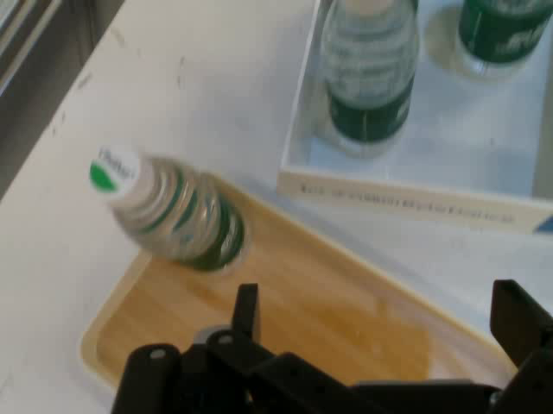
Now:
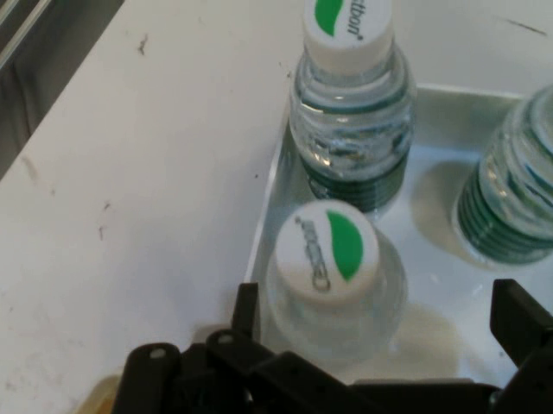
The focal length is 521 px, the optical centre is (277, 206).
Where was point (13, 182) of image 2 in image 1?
[106, 48]
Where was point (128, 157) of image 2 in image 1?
[196, 23]
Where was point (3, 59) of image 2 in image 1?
out of view
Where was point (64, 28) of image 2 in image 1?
out of view
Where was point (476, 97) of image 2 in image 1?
out of view
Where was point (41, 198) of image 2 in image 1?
[129, 59]
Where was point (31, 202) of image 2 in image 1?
[122, 62]
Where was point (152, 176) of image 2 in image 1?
[216, 35]
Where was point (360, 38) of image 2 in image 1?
out of view
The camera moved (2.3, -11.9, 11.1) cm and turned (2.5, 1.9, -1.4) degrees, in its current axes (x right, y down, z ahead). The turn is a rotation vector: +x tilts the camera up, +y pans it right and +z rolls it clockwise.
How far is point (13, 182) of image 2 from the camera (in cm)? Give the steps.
Same point in image 1: (106, 48)
Lens distortion: small
Corrected for the turn = (106, 48) rotated by (-2.5, -1.9, 1.4) degrees = (93, 67)
Disparity in y = 67 - 182 = -115 px
Pixels from centre = 67 - 206 = -139 px
Depth = (focal length × move down - pixels from centre × move ahead) / disparity = (521 × (-11.9) - (-139) × 11.1) / (-115) = (-6199.9 - (-1542.9)) / (-115) = -4657 / (-115) = 40.5 cm
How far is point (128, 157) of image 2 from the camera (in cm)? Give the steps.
Same point in image 1: (196, 23)
Lens distortion: small
Corrected for the turn = (196, 23) rotated by (-2.5, -1.9, 1.4) degrees = (184, 45)
Disparity in y = 45 - 157 = -112 px
Pixels from centre = 45 - 206 = -161 px
Depth = (focal length × move down - pixels from centre × move ahead) / disparity = (521 × (-11.9) - (-161) × 11.1) / (-112) = (-6199.9 - (-1787.1)) / (-112) = -4412.8 / (-112) = 39.4 cm
